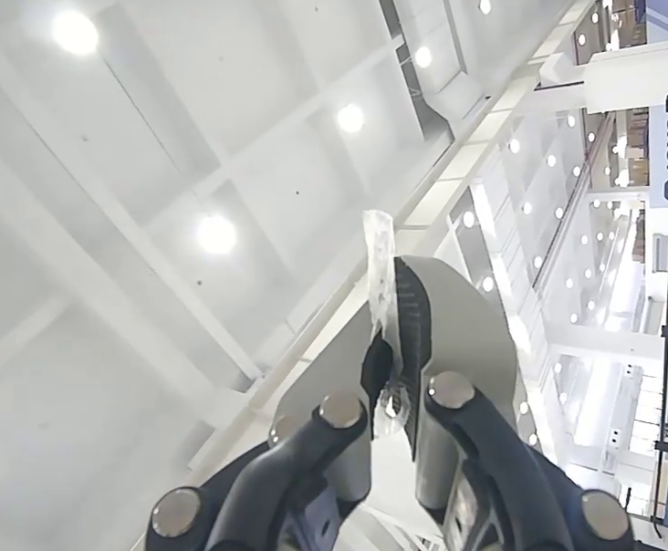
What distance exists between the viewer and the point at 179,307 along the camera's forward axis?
4400 millimetres

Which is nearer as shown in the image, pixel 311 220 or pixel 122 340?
pixel 122 340

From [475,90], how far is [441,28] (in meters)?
1.03

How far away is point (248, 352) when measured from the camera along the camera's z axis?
4.75m

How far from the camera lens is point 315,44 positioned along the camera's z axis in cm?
504.8

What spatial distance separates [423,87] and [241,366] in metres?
4.33

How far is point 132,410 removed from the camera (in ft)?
13.83

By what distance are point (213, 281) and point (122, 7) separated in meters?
2.54

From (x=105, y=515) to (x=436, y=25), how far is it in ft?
22.18

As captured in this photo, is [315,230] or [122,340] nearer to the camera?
[122,340]

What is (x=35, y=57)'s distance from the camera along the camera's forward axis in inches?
142.96

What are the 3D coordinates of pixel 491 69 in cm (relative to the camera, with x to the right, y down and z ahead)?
(240.8, -319.1, 657.3)

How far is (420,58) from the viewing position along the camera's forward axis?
583.7 cm

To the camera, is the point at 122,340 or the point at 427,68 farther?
the point at 427,68

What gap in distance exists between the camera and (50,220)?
3.60 metres

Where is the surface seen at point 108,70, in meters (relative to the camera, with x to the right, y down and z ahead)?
(-1.910, -1.691, 3.926)

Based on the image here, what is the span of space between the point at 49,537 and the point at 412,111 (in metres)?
5.96

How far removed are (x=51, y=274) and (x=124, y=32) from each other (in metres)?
2.11

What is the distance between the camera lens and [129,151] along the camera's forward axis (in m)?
4.10

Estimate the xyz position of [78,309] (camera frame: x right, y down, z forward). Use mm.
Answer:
(-2098, 312, 3948)

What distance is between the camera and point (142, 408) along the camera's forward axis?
425.7cm
